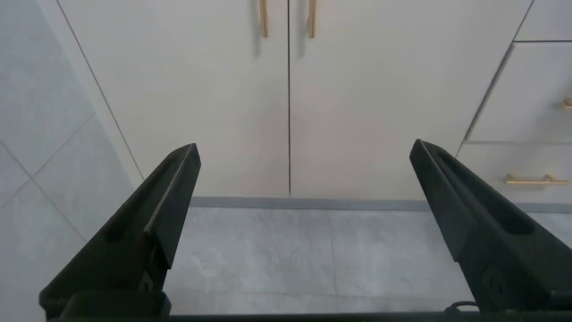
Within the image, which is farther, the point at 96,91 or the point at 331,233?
the point at 331,233

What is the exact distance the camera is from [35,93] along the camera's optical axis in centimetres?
48.0

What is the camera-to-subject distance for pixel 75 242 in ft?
1.892

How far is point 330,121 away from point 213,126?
0.872 feet

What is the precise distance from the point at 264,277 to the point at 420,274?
0.429 meters

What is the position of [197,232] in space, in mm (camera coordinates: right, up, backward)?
(-267, -203, -889)

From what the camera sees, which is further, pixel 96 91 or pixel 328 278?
pixel 328 278

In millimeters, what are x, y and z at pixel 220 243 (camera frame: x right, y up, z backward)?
(-194, -232, -865)

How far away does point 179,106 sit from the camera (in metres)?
0.628

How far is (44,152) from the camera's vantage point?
0.500 m

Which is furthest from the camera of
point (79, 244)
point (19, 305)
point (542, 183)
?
point (542, 183)

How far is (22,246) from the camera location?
46.3cm

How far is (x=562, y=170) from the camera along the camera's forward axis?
758 mm

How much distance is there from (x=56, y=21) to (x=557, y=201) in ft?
4.273

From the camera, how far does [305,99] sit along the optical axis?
61.7 cm

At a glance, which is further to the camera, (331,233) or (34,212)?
(331,233)

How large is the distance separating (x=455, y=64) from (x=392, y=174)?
1.029 ft

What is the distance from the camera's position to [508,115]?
63.7 centimetres

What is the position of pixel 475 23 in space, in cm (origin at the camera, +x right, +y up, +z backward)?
(33.3, 24.8, -50.5)

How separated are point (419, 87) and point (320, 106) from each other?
205 millimetres

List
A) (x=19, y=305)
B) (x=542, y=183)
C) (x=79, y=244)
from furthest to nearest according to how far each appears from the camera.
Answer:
(x=542, y=183), (x=79, y=244), (x=19, y=305)

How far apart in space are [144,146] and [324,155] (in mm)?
441

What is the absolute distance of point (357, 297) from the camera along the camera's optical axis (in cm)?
76.1
